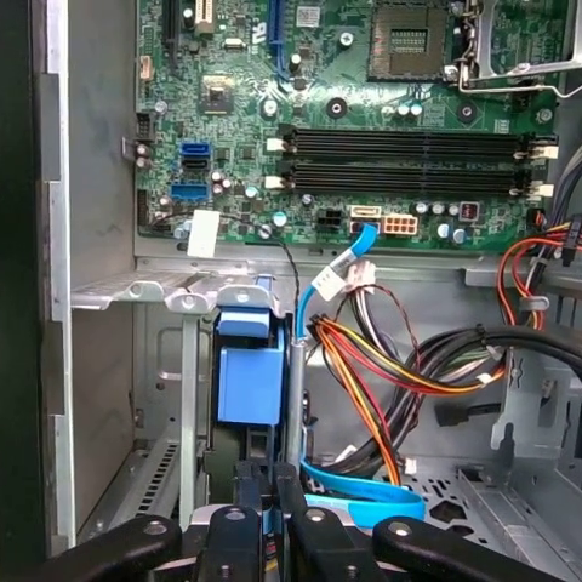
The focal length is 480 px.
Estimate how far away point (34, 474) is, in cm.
15.6
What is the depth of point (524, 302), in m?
0.266
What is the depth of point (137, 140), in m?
0.283
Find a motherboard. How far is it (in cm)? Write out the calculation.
Location: (312, 120)
Endpoints: (137, 116), (552, 128)
Size in the image = √((552 - 137)² + (128 - 116)²) = 415 px
Actual size ≈ 24.1 cm
Distance from the camera = focal length × actual size / size in the image = 480 × 24.1 / 415 = 27.9 cm
